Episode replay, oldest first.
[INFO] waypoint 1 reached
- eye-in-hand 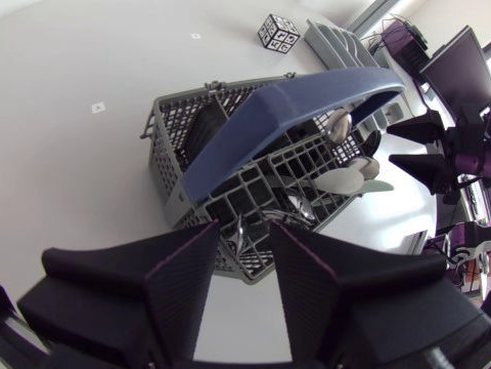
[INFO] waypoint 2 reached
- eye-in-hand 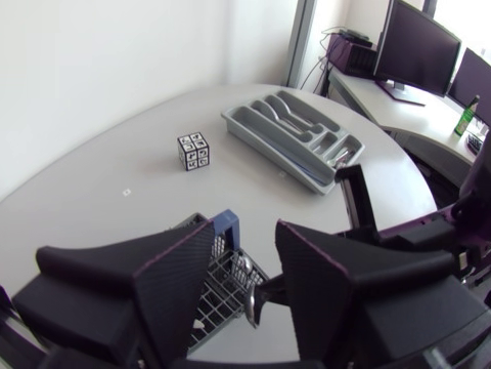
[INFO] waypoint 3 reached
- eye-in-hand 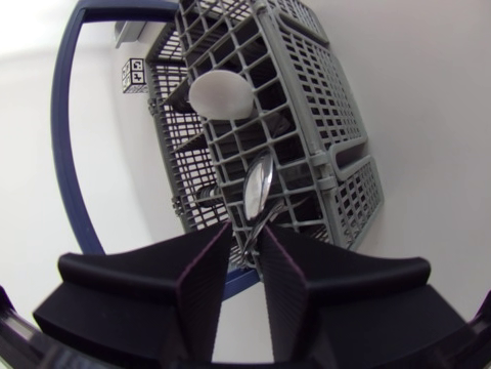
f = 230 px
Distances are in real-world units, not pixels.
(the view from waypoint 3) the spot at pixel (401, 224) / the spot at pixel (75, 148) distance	78 cm
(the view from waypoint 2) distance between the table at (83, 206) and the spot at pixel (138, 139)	25 cm
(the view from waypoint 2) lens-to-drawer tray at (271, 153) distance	56 cm
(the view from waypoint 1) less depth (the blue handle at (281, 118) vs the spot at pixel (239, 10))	The blue handle at (281, 118)
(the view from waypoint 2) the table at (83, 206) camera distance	44 cm
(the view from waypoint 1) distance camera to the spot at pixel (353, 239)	36 cm
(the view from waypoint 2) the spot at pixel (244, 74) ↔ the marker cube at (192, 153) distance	69 cm
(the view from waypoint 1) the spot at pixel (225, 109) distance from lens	21 cm
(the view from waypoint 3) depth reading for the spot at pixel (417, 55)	13 cm
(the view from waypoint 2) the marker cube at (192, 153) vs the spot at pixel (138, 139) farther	The spot at pixel (138, 139)
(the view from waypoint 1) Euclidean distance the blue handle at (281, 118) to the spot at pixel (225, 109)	15 cm
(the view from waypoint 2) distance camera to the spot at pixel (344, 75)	114 cm
